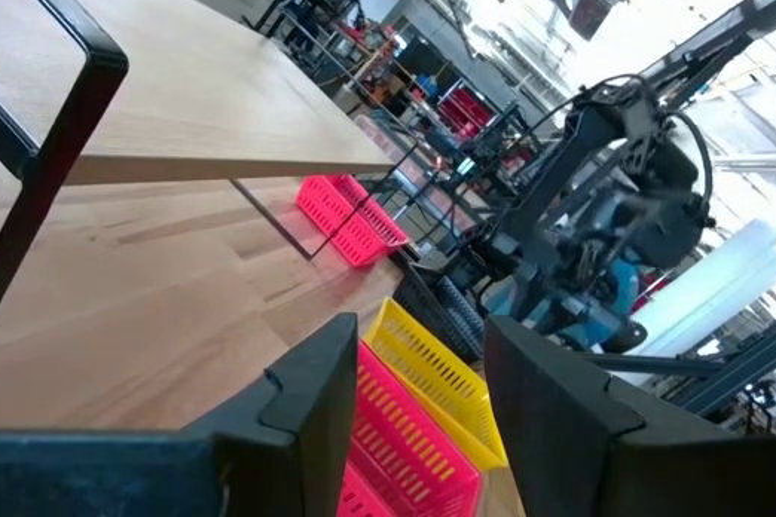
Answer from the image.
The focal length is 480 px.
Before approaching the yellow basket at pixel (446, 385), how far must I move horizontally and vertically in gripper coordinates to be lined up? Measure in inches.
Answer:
right by 2.0in, down by 9.4in
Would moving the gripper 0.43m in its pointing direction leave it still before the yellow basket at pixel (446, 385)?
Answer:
no
